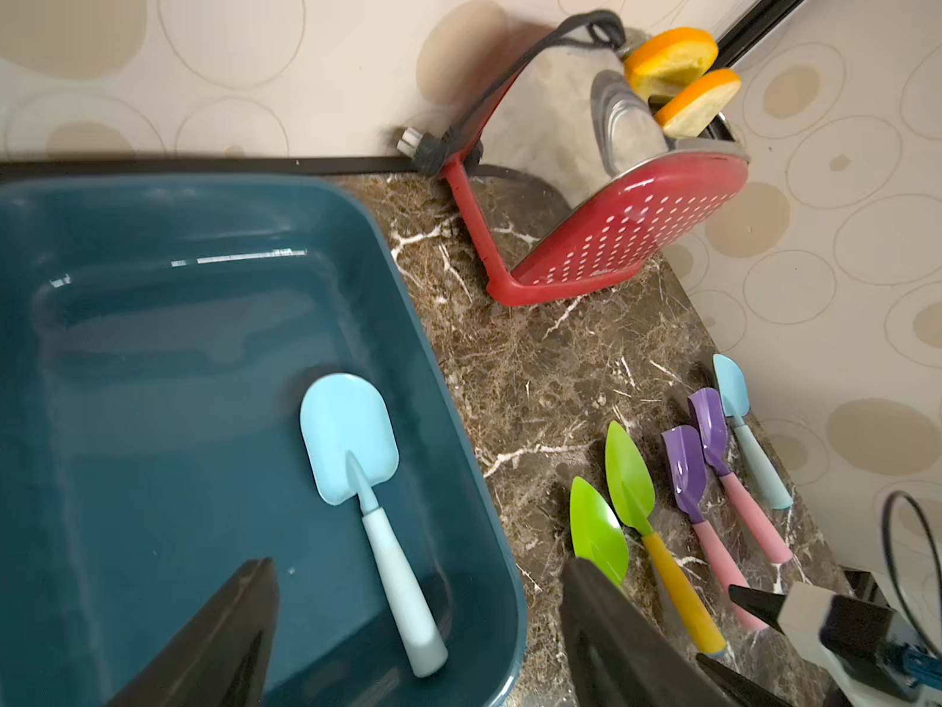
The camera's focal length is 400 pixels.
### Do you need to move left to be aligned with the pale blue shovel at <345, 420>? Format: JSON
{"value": true}

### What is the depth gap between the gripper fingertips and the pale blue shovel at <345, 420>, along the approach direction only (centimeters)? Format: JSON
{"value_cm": 18.6}

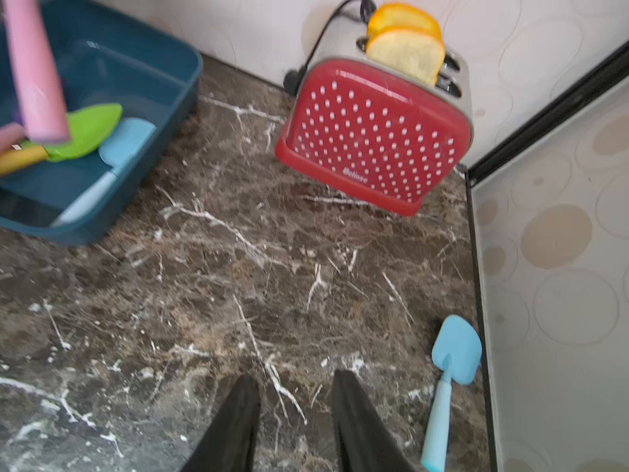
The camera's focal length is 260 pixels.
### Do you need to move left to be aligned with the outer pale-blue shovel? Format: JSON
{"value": false}

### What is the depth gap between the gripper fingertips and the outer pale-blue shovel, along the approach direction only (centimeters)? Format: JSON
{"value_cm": 22.0}

